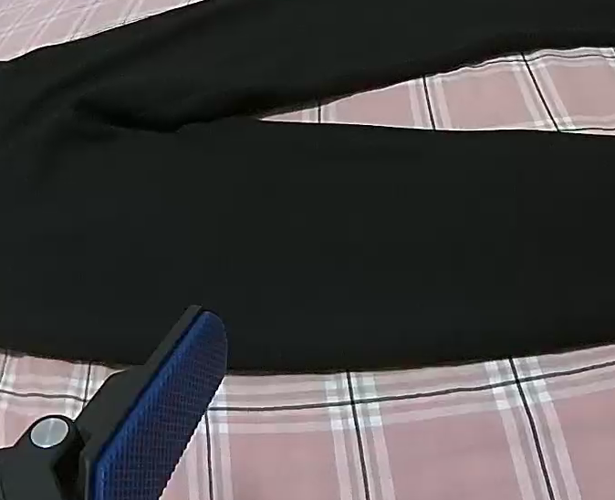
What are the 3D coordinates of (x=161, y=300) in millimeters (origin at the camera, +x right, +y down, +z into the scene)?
(-92, 33, 346)

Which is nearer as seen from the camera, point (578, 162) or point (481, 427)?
point (481, 427)

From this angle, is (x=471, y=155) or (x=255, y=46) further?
(x=255, y=46)

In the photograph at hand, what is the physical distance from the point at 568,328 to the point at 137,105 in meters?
0.379

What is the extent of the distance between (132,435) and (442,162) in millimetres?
307

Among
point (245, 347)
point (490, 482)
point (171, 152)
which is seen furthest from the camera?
point (171, 152)

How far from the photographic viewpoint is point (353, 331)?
1.003ft

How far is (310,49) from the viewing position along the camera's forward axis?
0.462 m

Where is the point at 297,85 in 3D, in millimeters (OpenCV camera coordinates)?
(-11, -130, 439)

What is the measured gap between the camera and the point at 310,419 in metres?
0.294

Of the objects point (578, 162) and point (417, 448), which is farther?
point (578, 162)

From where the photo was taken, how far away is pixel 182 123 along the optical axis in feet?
1.484

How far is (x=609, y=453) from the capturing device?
0.764ft

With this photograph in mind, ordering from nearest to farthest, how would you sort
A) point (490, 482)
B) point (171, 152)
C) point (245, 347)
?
point (490, 482), point (245, 347), point (171, 152)

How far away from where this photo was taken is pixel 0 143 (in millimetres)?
512

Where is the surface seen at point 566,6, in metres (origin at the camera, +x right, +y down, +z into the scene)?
(0.224, -0.215, 0.428)

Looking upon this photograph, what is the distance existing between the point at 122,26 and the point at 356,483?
54.8 cm

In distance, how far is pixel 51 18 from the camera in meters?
0.731

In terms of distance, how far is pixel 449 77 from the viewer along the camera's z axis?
1.402 ft

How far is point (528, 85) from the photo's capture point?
0.398 meters

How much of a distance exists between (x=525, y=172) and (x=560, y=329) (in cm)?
11.5

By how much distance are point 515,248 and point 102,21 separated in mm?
607

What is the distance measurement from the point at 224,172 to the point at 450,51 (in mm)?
204
